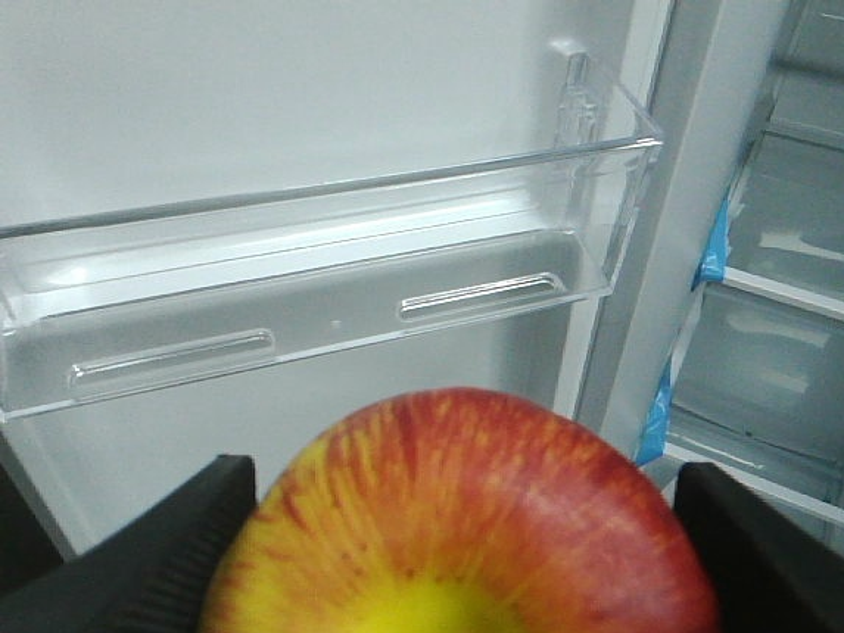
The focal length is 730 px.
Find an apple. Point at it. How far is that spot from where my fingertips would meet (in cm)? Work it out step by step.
Where the fingertips would meet: at (468, 510), depth ≈ 12.0 cm
Apple: at (457, 551), depth ≈ 8.9 cm
Ahead = object depth − fingertip depth = 8.9 − 12.0 = -3.1 cm
Right of the fingertips ≈ -0.1 cm
Down from the fingertips ≈ -0.3 cm
Total distance = √(ahead² + right² + down²) = √((-3.1)² + (-0.1)² + (-0.3)²) = 3.1 cm
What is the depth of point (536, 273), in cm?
37.6
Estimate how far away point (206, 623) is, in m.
0.092
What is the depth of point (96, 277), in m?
0.334
